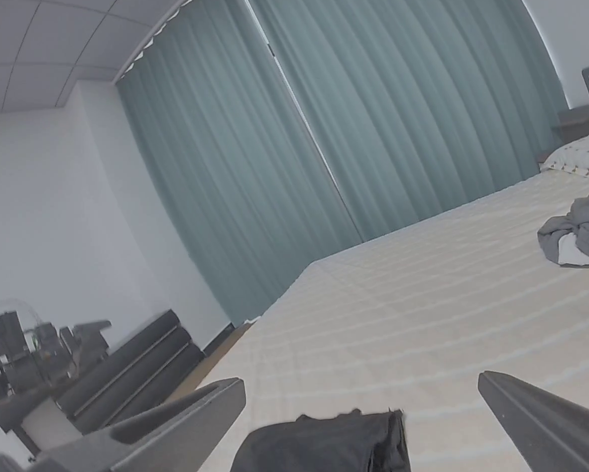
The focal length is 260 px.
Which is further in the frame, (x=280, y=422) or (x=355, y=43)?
(x=355, y=43)

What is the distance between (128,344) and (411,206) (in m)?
2.38

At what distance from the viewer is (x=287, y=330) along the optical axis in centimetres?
90.0

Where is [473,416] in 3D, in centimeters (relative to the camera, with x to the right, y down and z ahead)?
(24.1, 25.8, 26.1)

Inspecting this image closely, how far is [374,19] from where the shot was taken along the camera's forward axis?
1.37 metres

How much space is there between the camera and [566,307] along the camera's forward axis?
0.30 m

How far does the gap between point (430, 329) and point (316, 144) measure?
5.103 feet

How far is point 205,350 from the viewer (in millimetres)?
2341

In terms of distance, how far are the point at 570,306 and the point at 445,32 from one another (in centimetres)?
175.0

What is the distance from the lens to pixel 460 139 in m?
1.39

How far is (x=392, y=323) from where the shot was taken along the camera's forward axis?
598 mm

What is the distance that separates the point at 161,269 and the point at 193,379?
0.99m

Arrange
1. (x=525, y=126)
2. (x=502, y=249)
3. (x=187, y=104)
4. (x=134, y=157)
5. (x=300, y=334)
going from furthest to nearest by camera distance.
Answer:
(x=134, y=157)
(x=187, y=104)
(x=525, y=126)
(x=300, y=334)
(x=502, y=249)

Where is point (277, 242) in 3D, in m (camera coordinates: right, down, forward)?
(-0.140, 0.053, 2.164)

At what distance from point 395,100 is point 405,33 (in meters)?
0.46

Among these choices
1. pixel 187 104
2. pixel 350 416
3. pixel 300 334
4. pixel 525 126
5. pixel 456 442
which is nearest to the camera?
pixel 456 442

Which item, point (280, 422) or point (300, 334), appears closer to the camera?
point (280, 422)

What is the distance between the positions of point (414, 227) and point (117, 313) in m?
2.30

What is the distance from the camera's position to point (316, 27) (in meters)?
1.53

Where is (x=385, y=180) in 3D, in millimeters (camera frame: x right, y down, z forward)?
(603, -380, 1670)

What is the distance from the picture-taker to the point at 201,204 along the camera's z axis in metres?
2.37

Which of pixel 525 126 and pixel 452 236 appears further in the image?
pixel 525 126

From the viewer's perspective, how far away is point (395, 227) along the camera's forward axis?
1.74 m
